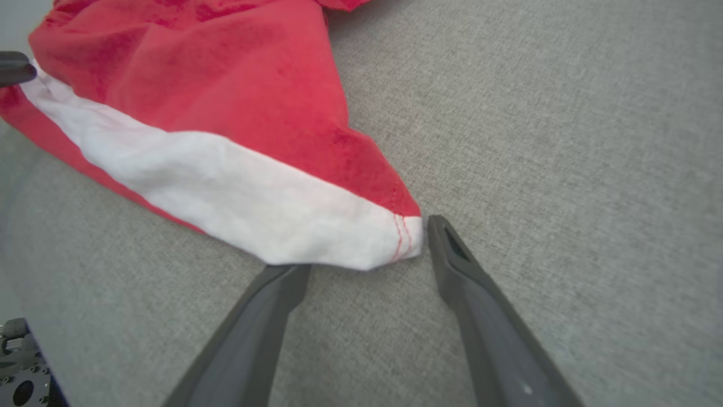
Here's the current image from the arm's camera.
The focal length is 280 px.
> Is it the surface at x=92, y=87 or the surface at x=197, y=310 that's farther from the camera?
The surface at x=92, y=87
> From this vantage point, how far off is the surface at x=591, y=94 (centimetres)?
~12.2 cm
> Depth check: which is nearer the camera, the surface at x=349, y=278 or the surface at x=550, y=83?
The surface at x=349, y=278
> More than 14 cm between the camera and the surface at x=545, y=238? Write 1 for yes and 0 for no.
0
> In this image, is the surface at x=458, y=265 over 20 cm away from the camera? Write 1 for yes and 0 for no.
0
